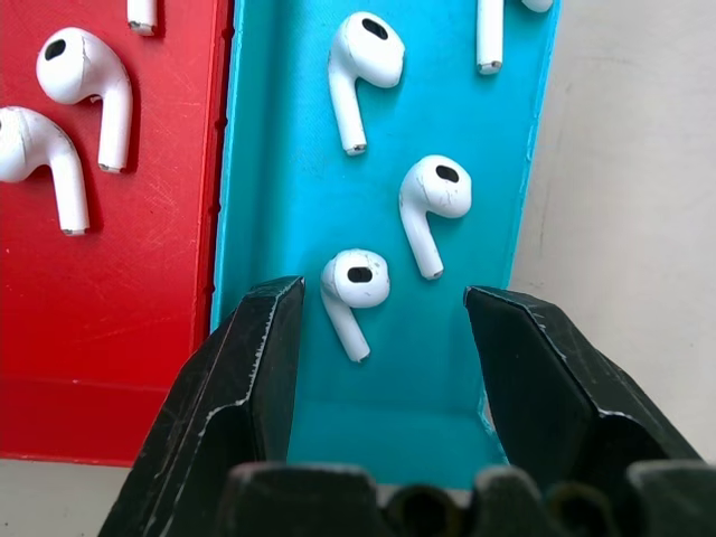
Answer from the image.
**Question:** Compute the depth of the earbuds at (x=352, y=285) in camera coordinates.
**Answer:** The earbuds at (x=352, y=285) sits about 10.4 centimeters away.

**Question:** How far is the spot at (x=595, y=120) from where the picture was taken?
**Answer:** Roughly 11.5 centimeters from the viewpoint.

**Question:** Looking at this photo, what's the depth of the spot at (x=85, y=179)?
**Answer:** Somewhere near 11.1 centimeters.

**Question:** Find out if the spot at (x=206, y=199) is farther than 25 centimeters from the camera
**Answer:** nope

